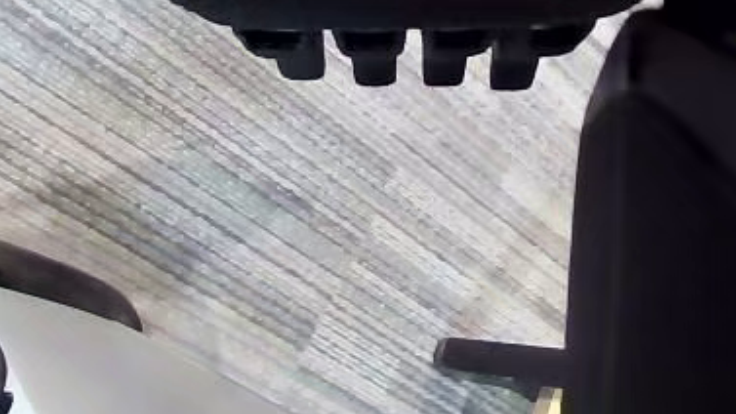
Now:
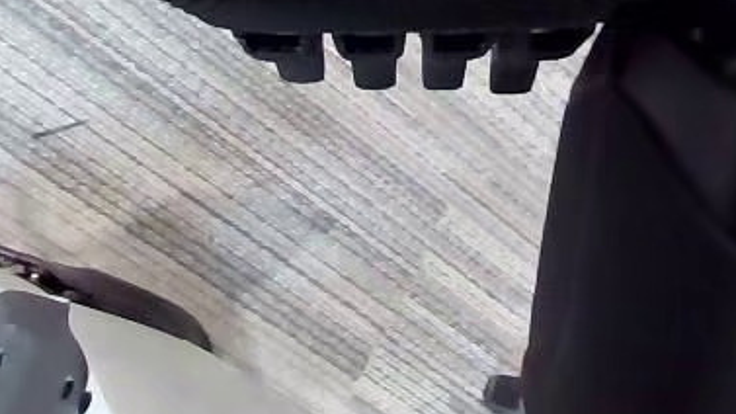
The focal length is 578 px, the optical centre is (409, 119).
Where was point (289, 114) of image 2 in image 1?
[224, 69]
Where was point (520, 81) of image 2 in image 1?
on the gripper
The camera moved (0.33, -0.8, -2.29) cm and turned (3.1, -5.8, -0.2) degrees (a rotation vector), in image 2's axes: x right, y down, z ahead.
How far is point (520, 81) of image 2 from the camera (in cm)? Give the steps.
In image 1: it moves with the camera, so can't triangulate
Depth ≈ 10.7 cm
